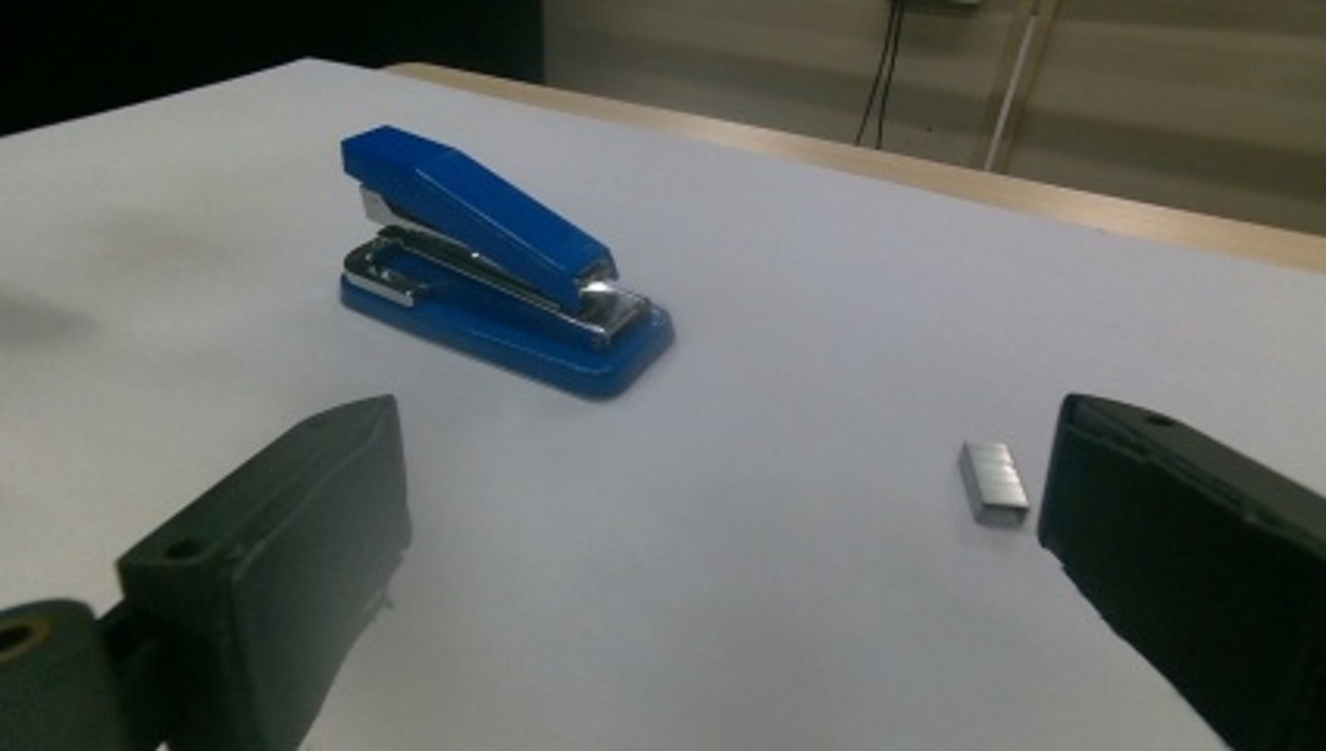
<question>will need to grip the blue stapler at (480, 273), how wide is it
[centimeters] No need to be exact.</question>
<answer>6 centimeters</answer>
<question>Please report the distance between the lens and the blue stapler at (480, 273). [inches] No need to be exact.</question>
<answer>10 inches</answer>
